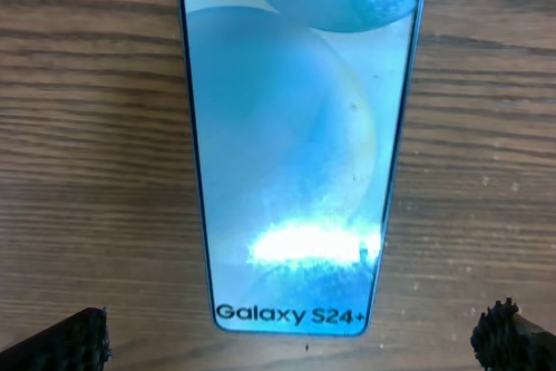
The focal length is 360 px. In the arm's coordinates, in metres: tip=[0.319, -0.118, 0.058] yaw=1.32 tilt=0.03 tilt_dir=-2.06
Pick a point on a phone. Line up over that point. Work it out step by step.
Phone: pixel (293, 193)
Where the gripper would land: (284, 226)
Error right in the image ≈ 0.004 m
Error up in the image ≈ 0.014 m
Image right, in the arm's axes = (cos(yaw), sin(yaw)) = (cos(1.32), sin(1.32)) = (0.248, 0.969)
Image up, in the arm's axes = (-sin(yaw), cos(yaw)) = (-0.969, 0.248)
Move = error right * image right + error up * image up = 0.004 * (0.248, 0.969) + 0.014 * (-0.969, 0.248) = (-0.013, 0.007) m
Goal = tip + move = (0.319, -0.118) + (-0.013, 0.007) = (0.306, -0.111) m
Length of the move = sqrt((-0.013)^2 + 0.007^2) = 0.015 m
Lined up to begin with (within 0.02 m)? 0.015 < 0.02, so yes
